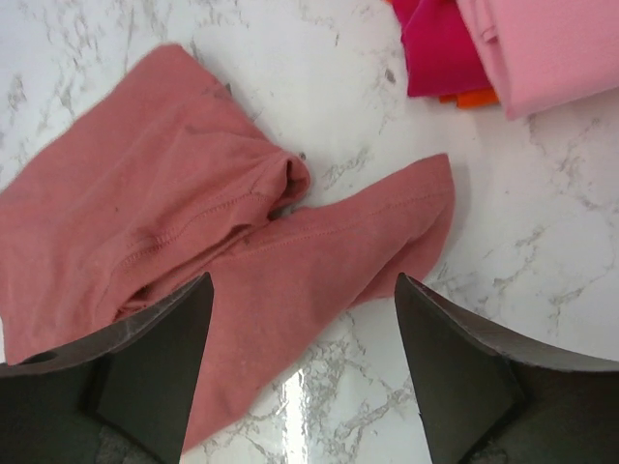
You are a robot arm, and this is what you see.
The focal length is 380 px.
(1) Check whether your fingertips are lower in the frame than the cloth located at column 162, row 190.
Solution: Yes.
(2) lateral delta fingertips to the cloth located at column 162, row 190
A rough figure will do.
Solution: Around 9 cm left.
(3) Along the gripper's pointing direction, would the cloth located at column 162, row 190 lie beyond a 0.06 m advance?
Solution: Yes
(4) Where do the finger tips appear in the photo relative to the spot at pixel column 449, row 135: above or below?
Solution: In the photo, the finger tips are below the spot at pixel column 449, row 135.
